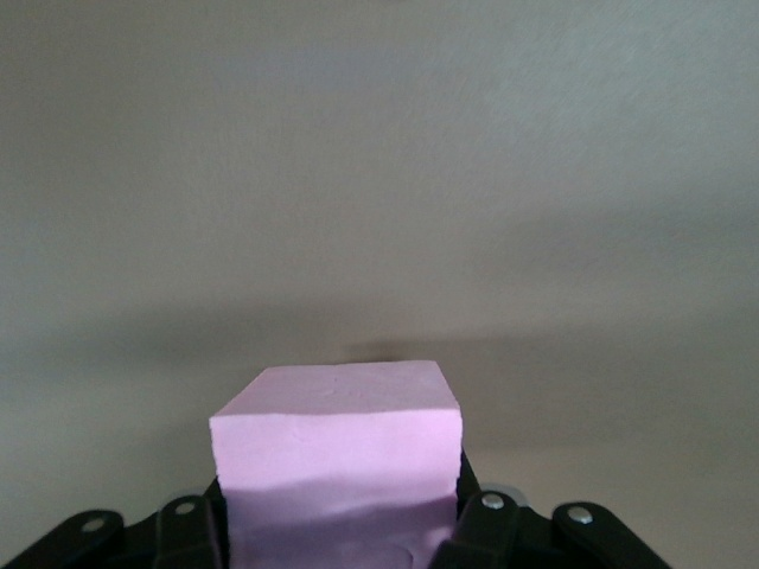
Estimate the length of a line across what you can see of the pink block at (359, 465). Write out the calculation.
Actual size ≈ 6.2 cm
Endpoints: (216, 465), (459, 465)
Size in the image = 459 − 216 = 243 px
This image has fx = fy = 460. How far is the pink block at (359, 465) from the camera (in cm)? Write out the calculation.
Distance from the camera = focal length × actual size / size in the image = 460 × 6.2 / 243 = 11.7 cm
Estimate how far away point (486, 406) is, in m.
0.219
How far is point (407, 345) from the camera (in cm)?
21.6
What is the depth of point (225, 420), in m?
0.115
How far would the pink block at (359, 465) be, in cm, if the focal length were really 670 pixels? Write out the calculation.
Distance from the camera = focal length × actual size / size in the image = 670 × 6.2 / 243 = 17.1 cm
